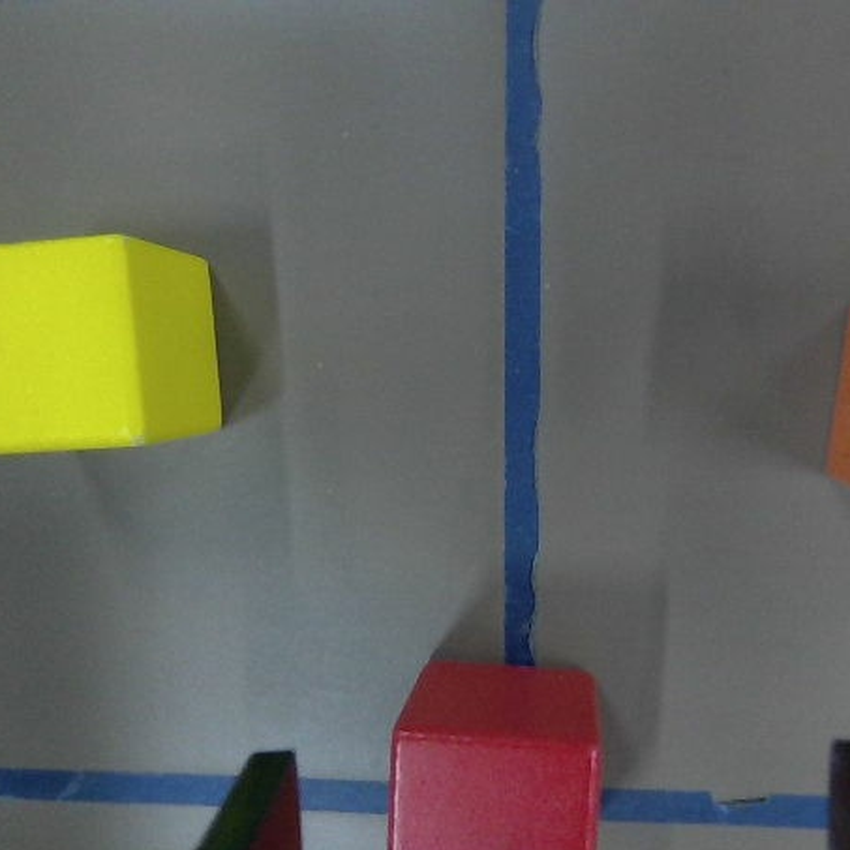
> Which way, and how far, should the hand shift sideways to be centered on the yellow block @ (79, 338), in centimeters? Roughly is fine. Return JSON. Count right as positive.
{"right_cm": -11}
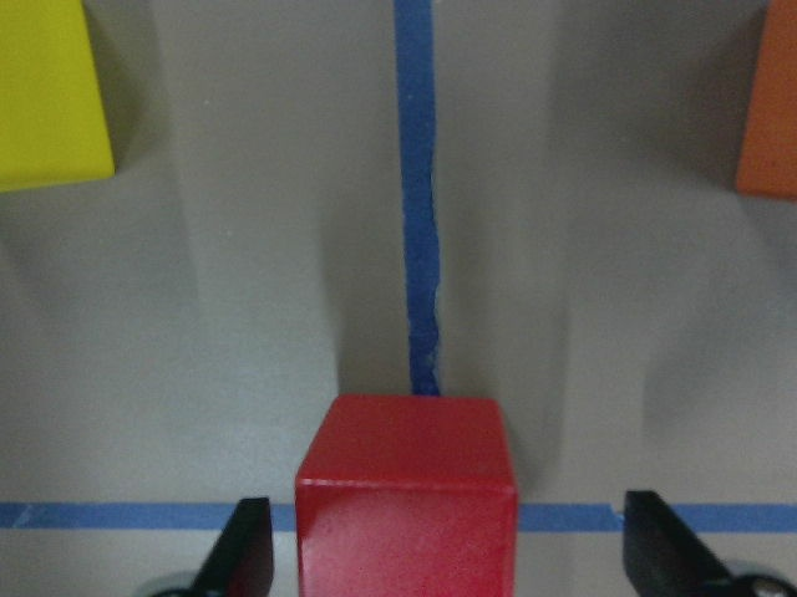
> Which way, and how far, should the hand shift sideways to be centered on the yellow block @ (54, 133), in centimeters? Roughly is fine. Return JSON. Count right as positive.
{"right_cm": -10}
